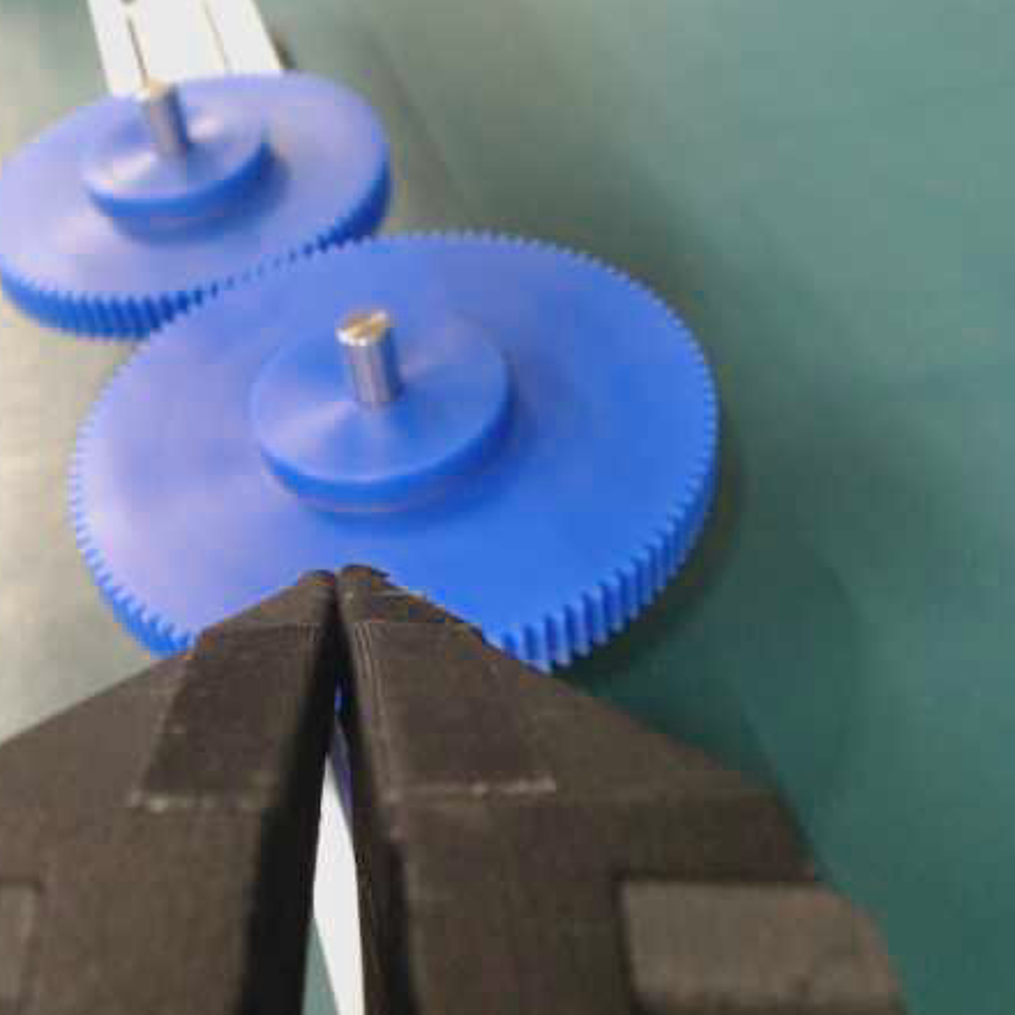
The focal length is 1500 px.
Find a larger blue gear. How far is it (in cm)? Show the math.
Location: (534, 497)
Edge pixels: (78, 433), (717, 460)
Apparent size = sqrt((717 - 78)**2 + (460 - 433)**2) = 640 px
Physical size ~ 14.9 cm
Depth = focal length * physical size / apparent size = 1500 * 14.9 / 640 = 34.9 cm
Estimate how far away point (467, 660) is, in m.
0.12
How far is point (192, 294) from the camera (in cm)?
39.4
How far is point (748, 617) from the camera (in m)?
0.35
